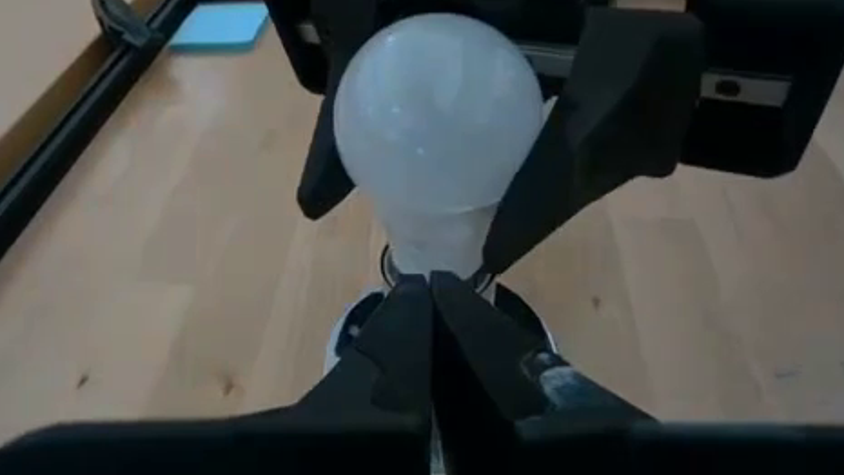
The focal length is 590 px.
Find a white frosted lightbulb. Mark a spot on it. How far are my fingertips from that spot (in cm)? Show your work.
Where the fingertips would meet: at (429, 302), depth: about 11.0 cm
White frosted lightbulb: at (438, 113), depth: about 14.4 cm
Ahead = object depth - fingertip depth = 14.4 - 11.0 = 3.4 cm
Right of the fingertips: about 0.5 cm
Down from the fingertips: about -4.0 cm
Total distance = sqrt(ahead^2 + right^2 + down^2) = sqrt(3.4^2 + 0.5^2 + (-4.0)^2) = 5.3 cm
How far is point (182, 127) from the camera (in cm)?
41.6
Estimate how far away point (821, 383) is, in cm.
23.8
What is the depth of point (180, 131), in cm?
41.2
